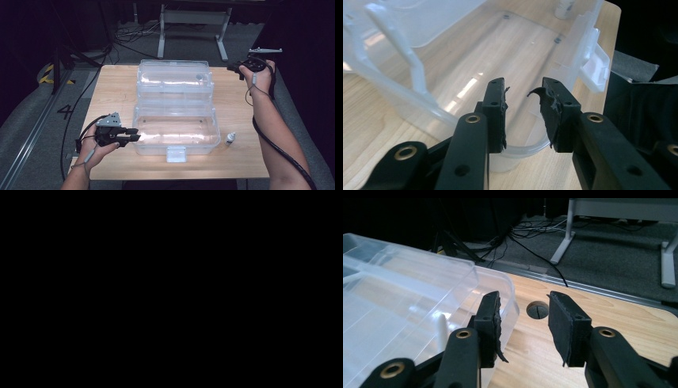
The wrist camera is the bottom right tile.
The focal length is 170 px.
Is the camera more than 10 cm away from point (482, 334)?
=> No
